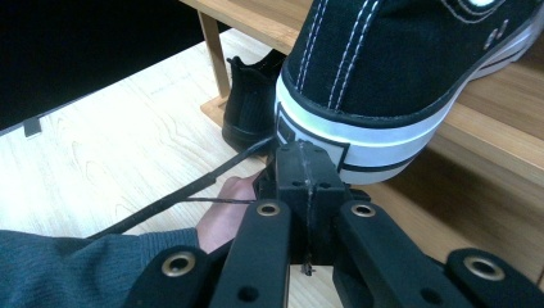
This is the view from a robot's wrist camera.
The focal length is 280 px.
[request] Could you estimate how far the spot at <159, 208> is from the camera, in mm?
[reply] Around 247mm.
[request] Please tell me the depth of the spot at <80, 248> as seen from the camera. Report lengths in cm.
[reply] The spot at <80, 248> sits about 21.4cm away.
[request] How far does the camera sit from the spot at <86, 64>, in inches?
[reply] About 20.7in.
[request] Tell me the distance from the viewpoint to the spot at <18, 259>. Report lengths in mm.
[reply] 188mm from the camera.
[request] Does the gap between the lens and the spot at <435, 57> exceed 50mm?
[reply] Yep.
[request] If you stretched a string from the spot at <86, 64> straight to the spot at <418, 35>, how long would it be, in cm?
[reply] My estimate is 59.8cm.
